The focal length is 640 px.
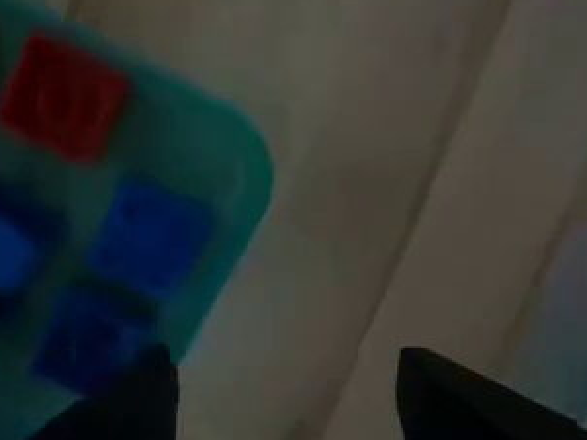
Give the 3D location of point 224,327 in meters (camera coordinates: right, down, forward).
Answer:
(-0.026, 0.040, 0.231)

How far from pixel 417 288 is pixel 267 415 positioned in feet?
0.242

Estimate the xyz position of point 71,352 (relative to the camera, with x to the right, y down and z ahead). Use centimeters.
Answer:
(-7.6, 4.5, 20.7)

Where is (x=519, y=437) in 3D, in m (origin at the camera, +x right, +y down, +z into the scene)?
(0.026, 0.025, 0.073)

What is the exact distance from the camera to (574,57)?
0.221 m

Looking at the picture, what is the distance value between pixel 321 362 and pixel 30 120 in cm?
13.2

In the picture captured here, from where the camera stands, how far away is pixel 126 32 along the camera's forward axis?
215mm

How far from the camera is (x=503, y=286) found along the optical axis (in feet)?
0.760

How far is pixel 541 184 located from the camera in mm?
227

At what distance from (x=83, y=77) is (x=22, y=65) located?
0.061 ft

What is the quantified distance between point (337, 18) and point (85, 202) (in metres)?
0.107

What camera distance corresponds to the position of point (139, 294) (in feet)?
0.706

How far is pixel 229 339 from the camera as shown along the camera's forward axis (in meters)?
0.231

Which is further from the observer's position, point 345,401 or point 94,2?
point 345,401

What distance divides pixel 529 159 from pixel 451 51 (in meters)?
0.045

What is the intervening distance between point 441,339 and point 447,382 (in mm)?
148

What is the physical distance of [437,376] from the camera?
9.2cm

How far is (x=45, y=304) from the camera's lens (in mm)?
220

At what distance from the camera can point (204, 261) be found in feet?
0.735
